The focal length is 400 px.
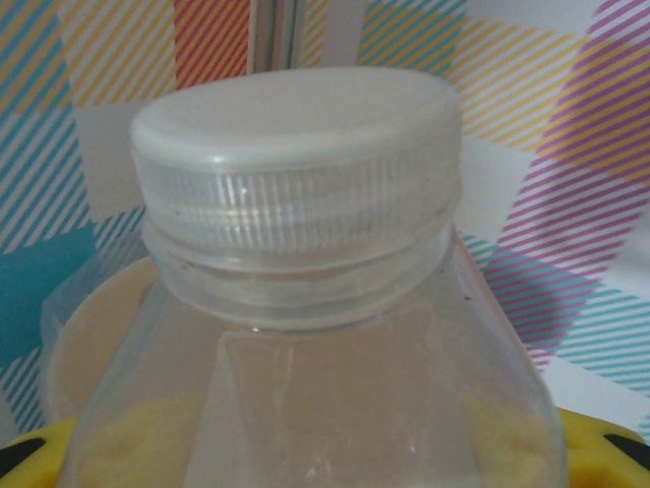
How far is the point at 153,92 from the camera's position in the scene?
305mm

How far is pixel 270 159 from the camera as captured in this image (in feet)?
0.495

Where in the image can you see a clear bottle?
[305,336]

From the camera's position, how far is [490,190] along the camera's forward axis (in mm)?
356

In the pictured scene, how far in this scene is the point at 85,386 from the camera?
0.782ft

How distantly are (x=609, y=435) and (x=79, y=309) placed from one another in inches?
11.94

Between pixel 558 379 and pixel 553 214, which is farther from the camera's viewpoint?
pixel 558 379

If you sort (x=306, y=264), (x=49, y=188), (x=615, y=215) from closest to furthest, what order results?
1. (x=306, y=264)
2. (x=49, y=188)
3. (x=615, y=215)

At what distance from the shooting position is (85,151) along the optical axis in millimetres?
276

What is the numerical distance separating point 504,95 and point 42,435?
1.173ft

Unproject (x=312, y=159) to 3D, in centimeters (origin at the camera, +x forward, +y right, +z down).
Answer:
(15.2, -0.3, -3.3)

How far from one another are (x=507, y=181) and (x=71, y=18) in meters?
0.340

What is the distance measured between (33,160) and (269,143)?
18.8cm

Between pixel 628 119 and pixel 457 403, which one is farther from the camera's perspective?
pixel 628 119

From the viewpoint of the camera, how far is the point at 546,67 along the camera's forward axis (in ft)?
0.986

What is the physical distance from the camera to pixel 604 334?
0.350m

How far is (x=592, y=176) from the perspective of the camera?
311 mm

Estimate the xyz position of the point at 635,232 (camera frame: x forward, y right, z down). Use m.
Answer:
(0.310, 0.249, -0.010)
